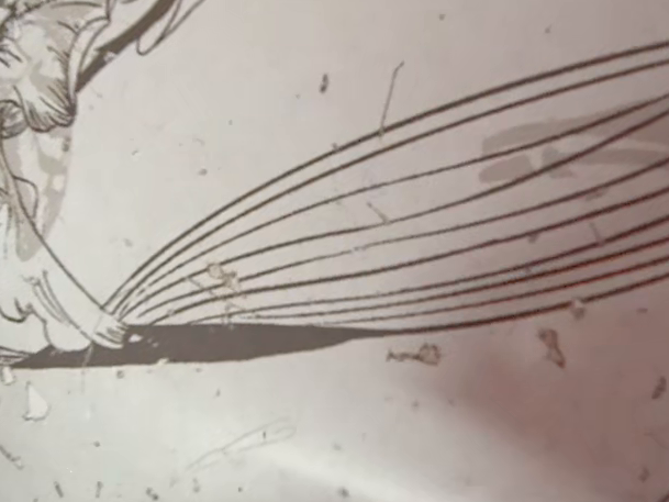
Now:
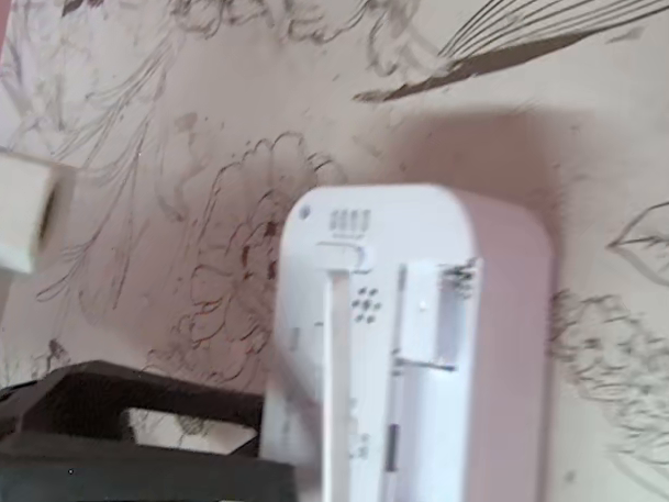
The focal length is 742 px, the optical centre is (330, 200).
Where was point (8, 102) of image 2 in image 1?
out of view
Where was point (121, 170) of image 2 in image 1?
out of view
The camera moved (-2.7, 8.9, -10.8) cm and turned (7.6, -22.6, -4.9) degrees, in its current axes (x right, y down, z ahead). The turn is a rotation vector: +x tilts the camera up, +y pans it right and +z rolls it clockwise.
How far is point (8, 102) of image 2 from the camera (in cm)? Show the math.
Same point in image 1: out of view, so can't triangulate
Estimated depth ≈ 54.6 cm
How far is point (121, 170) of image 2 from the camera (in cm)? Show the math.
Same point in image 1: out of view, so can't triangulate
Estimated depth ≈ 41.6 cm
